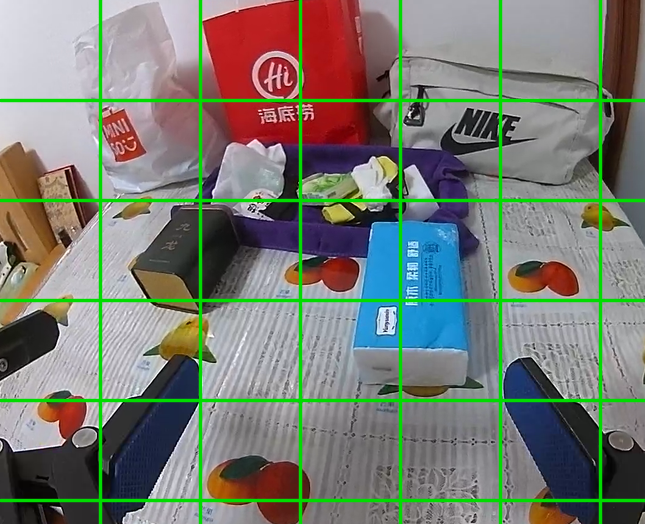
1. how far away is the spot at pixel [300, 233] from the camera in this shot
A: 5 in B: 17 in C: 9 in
B
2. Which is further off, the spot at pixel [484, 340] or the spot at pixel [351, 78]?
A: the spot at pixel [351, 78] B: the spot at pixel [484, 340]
A
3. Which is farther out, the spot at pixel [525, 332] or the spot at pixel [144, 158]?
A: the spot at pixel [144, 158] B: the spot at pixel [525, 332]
A
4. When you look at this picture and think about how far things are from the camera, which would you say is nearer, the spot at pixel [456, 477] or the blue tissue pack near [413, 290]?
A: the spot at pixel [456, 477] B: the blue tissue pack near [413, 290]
A
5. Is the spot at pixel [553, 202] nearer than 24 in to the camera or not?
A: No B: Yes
B
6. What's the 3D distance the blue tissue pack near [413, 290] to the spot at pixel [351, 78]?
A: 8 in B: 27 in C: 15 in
C
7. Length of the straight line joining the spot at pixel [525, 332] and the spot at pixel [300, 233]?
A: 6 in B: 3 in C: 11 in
C
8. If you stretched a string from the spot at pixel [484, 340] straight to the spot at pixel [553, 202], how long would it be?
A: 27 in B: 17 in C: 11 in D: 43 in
C
